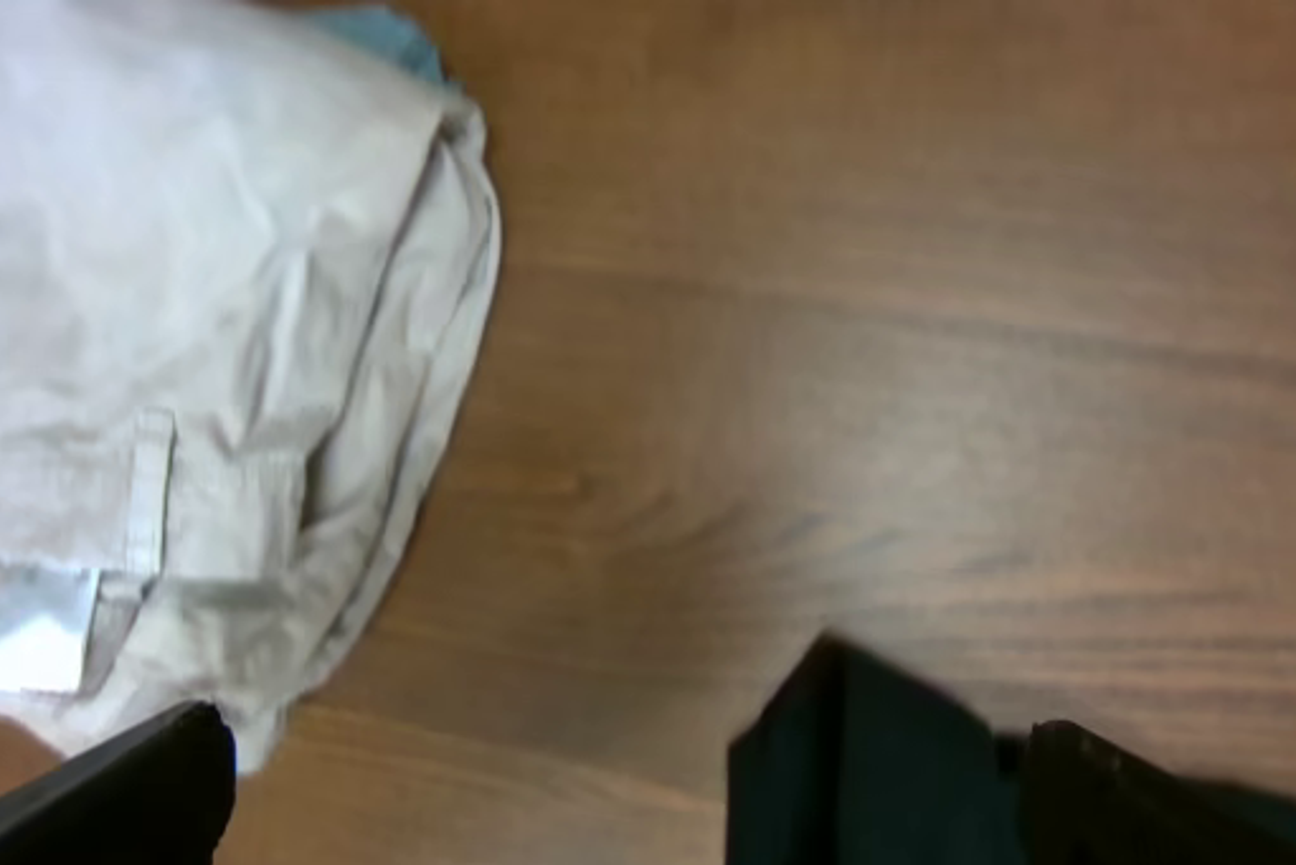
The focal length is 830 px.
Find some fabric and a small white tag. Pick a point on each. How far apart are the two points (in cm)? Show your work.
Fabric: at (158, 216), depth: about 28.4 cm
Small white tag: at (29, 650), depth: about 27.3 cm
Difference across the image: about 15.3 cm
Depth difference = 28.4 - 27.3 = 1.1 cm
Distance = sqrt(difference across the image^2 + depth difference^2) = sqrt(15.3^2 + 1.1^2) = 15.3 cm
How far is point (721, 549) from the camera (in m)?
0.346
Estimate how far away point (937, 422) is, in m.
0.336
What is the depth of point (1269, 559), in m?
0.320
